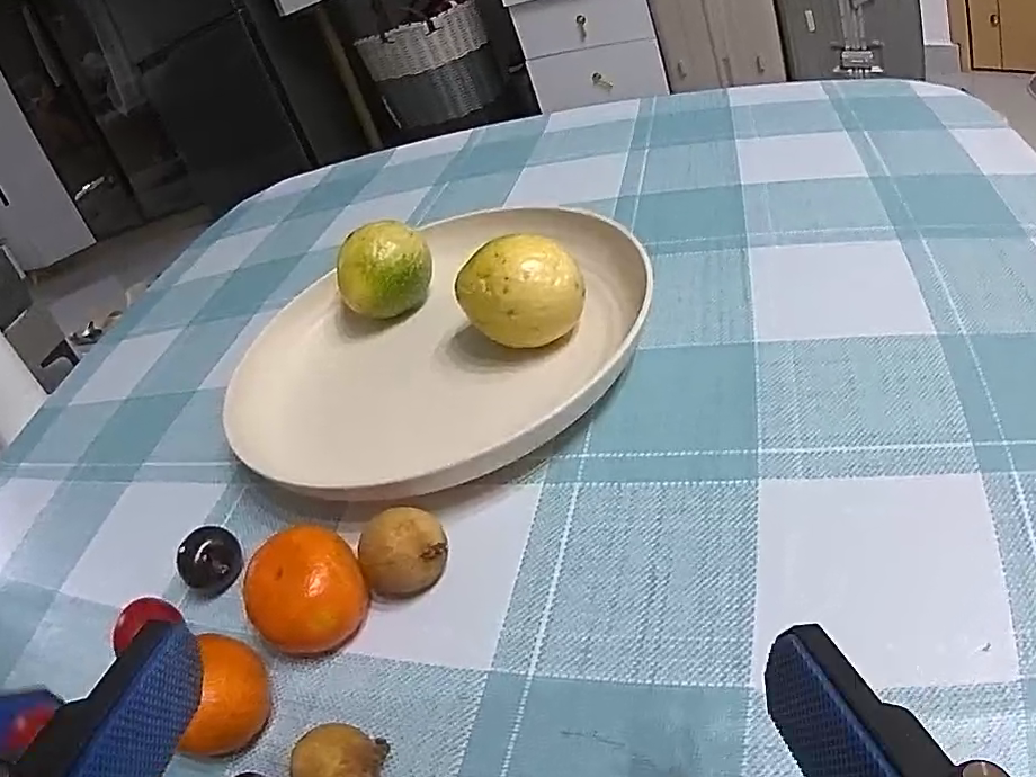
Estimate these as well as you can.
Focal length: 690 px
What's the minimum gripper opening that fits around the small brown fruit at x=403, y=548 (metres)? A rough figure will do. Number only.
0.03
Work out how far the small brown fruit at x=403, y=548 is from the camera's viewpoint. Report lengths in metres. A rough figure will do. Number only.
0.22
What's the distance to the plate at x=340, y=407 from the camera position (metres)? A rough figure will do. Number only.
0.33
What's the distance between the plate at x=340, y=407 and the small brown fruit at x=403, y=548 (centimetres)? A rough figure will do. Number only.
13
